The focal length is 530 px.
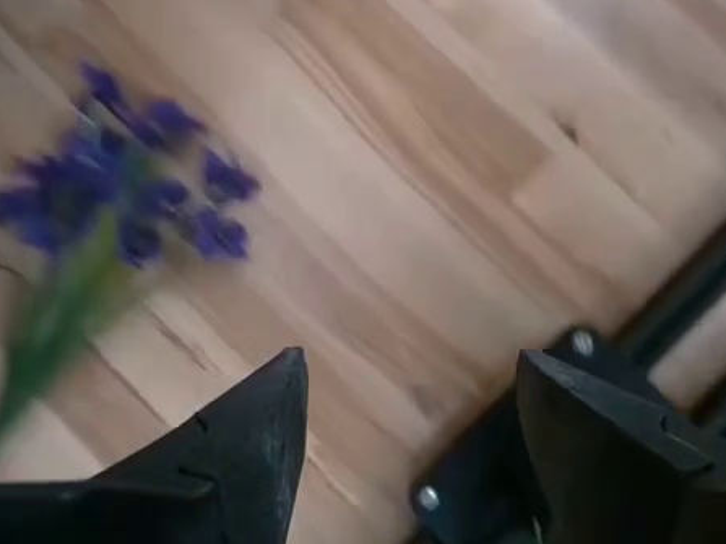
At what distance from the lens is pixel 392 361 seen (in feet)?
0.936

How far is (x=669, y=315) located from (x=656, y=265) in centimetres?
3.0

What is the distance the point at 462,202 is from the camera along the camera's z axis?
0.941ft

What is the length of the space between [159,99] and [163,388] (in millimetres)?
163

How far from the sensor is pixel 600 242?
0.281 metres

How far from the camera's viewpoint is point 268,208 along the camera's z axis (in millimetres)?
292

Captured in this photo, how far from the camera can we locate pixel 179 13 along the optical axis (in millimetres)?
300

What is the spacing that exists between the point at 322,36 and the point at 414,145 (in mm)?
81

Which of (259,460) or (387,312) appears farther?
(387,312)

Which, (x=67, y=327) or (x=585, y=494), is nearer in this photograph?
(x=585, y=494)

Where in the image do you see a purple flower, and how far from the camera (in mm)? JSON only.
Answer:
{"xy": [117, 197], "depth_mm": 275}

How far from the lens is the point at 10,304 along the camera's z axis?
302mm

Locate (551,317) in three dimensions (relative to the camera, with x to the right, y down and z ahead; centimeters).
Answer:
(10.2, 2.5, 28.0)

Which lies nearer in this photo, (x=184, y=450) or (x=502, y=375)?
(x=184, y=450)

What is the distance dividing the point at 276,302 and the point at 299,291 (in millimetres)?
14

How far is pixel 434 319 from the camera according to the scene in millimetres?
285

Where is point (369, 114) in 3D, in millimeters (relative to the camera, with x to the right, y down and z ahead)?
(4, -87, 291)

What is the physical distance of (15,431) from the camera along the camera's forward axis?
29.8 centimetres
